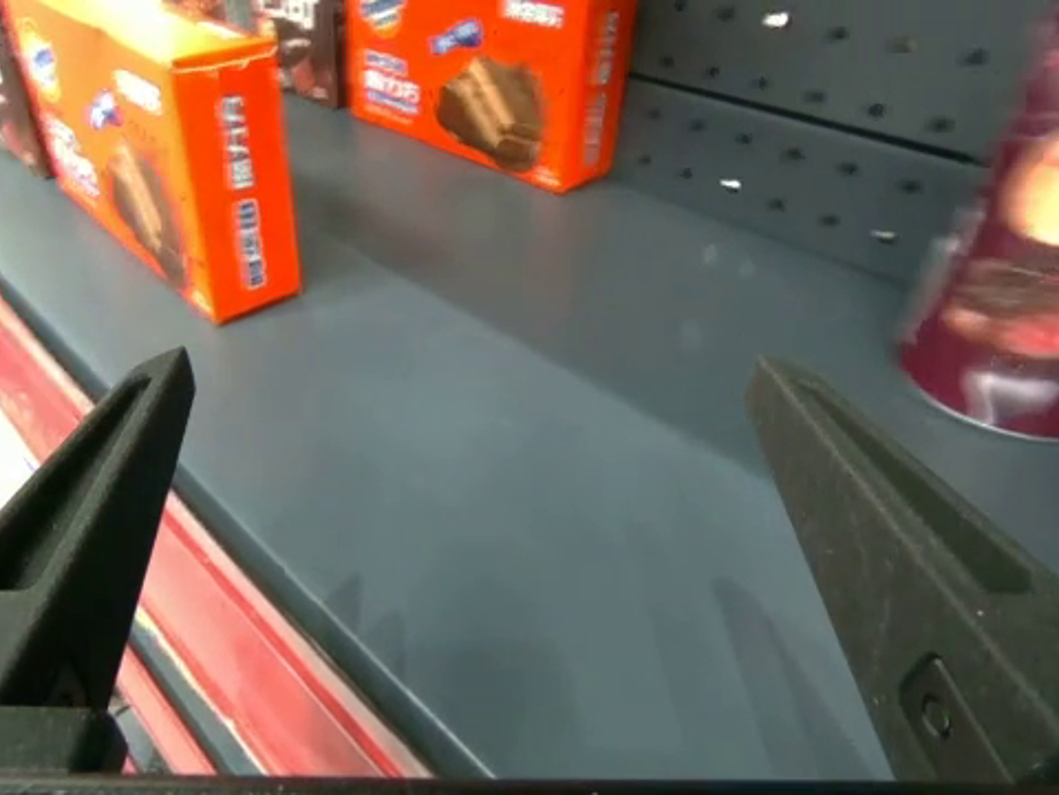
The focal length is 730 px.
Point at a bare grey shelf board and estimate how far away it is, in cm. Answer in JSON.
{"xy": [477, 478], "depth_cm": 26.4}
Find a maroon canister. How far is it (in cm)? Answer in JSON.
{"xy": [1015, 345], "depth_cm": 25.8}
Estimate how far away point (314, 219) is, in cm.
39.4
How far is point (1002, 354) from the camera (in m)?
0.262
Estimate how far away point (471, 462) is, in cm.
26.9
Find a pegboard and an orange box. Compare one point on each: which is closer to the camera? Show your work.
Pegboard: at (846, 195), depth ≈ 35.1 cm
Orange box: at (486, 76), depth ≈ 41.3 cm
Depths: 35.1 < 41.3
Closer: pegboard
